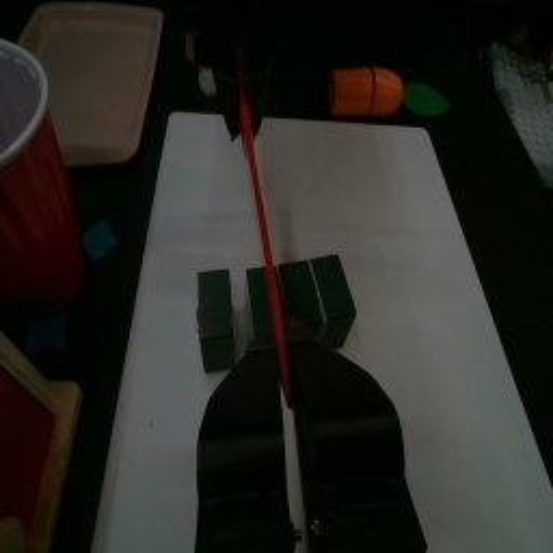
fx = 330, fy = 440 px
When handing tools across in bottom-to-top image order, which of the blocks or the red cup passes over first?
the blocks
If depth is the z coordinate along the optical axis, pointing away from the lens, is the depth of the blocks higher than that of the orange toy?
no
If a background remover erased everything farther away than the nearer of the orange toy and the blocks, would the orange toy survive?
no
In a frame centered on the blocks with image x pointing right, is the x coordinate of the red cup negative or positive?
negative
Nudge the red cup a little leftward in the picture: are the blocks and the red cup then closer together or further apart?
further apart
Does the right half of the photo contain more or less of the orange toy than the left half?
more
